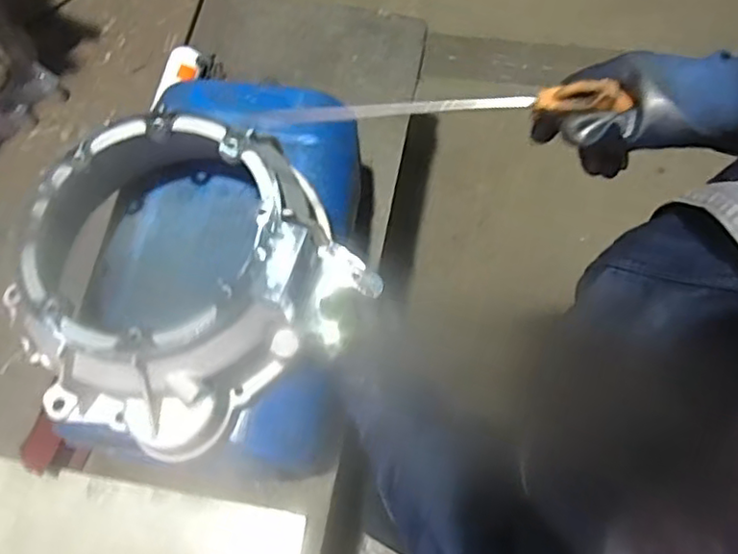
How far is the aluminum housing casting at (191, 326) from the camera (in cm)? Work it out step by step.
Opposite edges: (42, 410), (318, 196)
True size ≈ 33.7 cm
Size in the image = sqrt((318 - 42)^2 + (410 - 196)^2) = 349 px
Focal length ≈ 620 px
Distance = focal length * true size / size in the image = 620 * 33.7 / 349 = 59.9 cm
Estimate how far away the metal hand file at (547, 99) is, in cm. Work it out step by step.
Opposite edges: (252, 121), (627, 94)
True size ≈ 28.5 cm
Size in the image = sqrt((627 - 252)^2 + (121 - 94)^2) = 376 px
Distance = focal length * true size / size in the image = 620 * 28.5 / 376 = 47.0 cm
